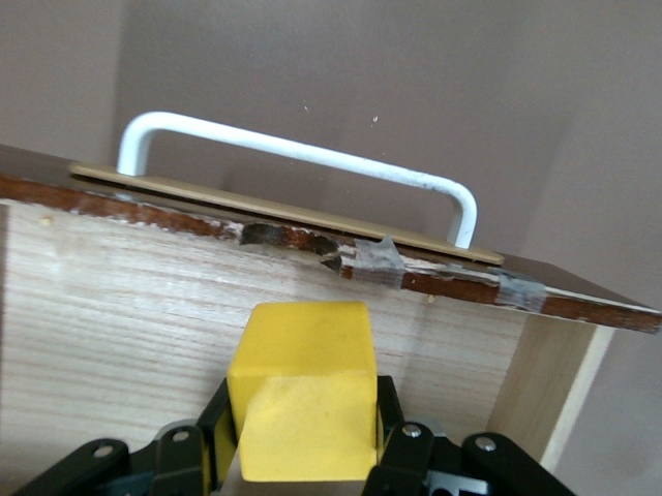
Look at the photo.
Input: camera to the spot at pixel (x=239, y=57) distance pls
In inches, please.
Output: About 11.5 in from the camera.
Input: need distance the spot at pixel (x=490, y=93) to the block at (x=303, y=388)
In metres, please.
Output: Just about 0.281 m.
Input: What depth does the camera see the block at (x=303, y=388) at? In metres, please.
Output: It's 0.127 m away.
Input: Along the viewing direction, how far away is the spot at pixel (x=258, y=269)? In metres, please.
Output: Depth: 0.215 m.
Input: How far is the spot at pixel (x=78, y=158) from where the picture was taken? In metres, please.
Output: Its depth is about 0.305 m.
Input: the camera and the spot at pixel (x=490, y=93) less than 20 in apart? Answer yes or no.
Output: yes
